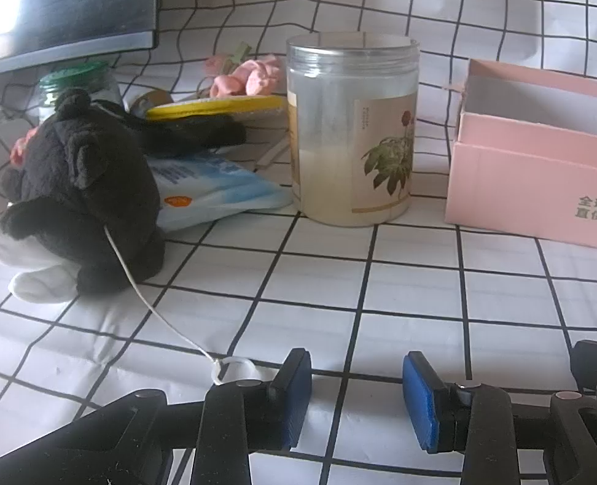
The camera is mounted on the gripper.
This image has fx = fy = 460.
Operator: Give me the depth of the surface at (373, 411). I need it in m. Number only.
Robot: 0.151
Operator: Give me the depth of the surface at (349, 319). I need it in m. Number only.
Robot: 0.192
Operator: Give me the depth of the surface at (41, 173). I need it in m. Number only.
Robot: 0.190
Operator: Give me the depth of the surface at (186, 344). I need it in m. Number only.
Robot: 0.184
